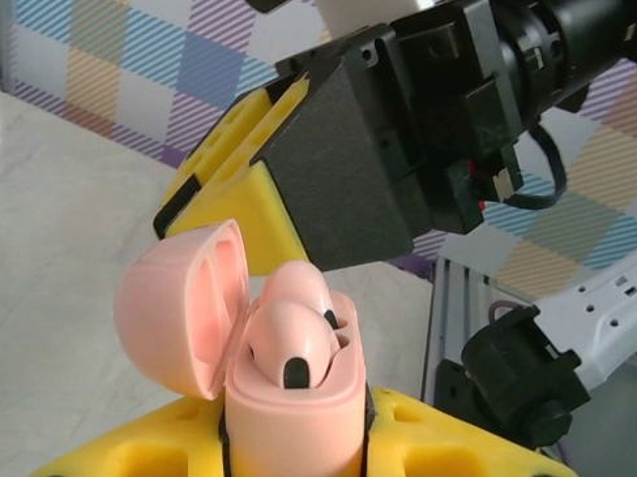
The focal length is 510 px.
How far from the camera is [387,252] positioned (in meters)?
0.151

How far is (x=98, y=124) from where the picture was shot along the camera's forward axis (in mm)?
783

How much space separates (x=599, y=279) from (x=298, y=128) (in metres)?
0.344

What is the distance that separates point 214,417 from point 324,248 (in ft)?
0.236

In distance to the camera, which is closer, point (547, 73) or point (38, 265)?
point (547, 73)

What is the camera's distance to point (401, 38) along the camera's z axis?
15.2 cm

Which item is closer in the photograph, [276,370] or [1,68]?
[276,370]

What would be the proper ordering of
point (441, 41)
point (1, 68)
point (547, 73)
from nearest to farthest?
point (441, 41) < point (547, 73) < point (1, 68)

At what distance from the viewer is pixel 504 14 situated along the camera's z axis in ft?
0.579

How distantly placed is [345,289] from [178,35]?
41.2 cm

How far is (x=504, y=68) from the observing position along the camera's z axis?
14.2cm

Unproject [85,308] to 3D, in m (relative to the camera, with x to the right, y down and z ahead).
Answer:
(-0.213, 0.064, 0.459)

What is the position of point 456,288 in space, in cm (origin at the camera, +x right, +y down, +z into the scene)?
(18.3, 6.7, 69.5)

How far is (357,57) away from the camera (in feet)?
0.458

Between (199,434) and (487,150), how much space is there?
0.365ft

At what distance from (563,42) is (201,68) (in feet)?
1.960

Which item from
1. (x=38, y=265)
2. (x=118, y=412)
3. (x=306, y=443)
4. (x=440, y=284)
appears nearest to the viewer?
(x=306, y=443)

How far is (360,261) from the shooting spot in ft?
0.483

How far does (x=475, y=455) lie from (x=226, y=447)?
0.033 metres

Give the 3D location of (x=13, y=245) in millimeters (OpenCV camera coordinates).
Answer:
(-300, 7, 488)

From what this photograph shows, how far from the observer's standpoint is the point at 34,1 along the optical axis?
0.708 metres

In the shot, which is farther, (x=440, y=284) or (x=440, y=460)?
(x=440, y=284)

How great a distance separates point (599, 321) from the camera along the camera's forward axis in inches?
14.80
